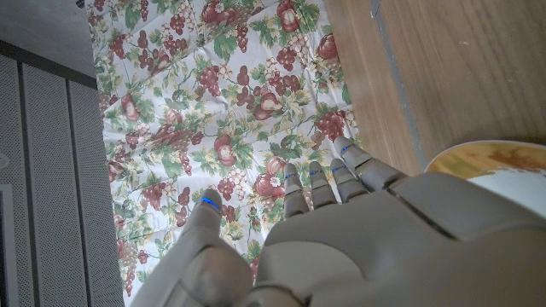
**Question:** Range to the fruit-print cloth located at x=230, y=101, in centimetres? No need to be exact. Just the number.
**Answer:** 61

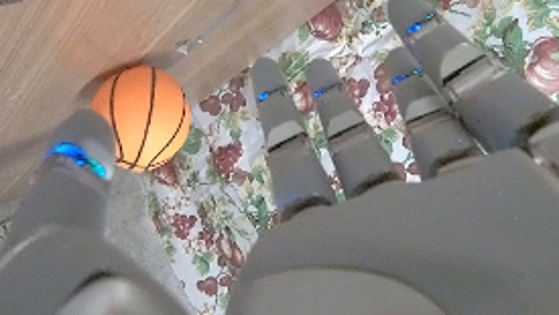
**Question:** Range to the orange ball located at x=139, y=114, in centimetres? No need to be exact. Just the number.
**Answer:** 50

